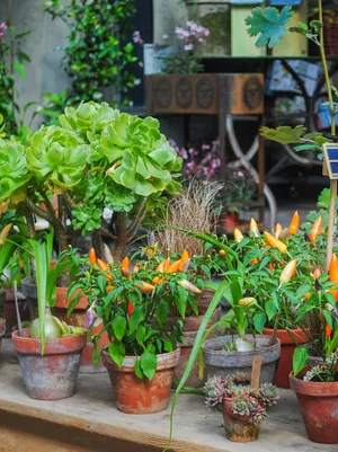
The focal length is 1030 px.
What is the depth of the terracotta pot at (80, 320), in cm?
305.7
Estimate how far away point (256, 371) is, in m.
2.496
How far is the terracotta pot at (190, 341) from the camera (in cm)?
291.8
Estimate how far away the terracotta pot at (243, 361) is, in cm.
265.4
